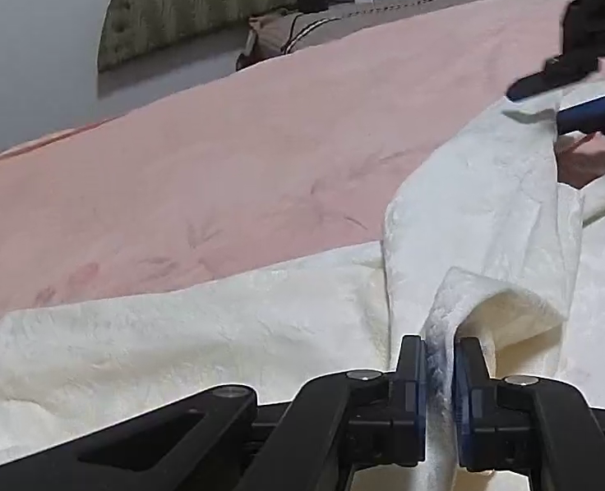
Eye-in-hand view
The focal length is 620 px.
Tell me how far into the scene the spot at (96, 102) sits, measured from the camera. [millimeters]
Depth: 1501 mm.
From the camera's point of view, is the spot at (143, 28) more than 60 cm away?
Yep
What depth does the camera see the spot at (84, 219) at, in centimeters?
The spot at (84, 219) sits about 46.4 cm away.
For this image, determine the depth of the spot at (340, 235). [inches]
Somewhere near 13.0 in.
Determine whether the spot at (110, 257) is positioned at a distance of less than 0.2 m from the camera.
Nope
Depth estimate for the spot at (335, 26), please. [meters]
Approximately 1.206 m.
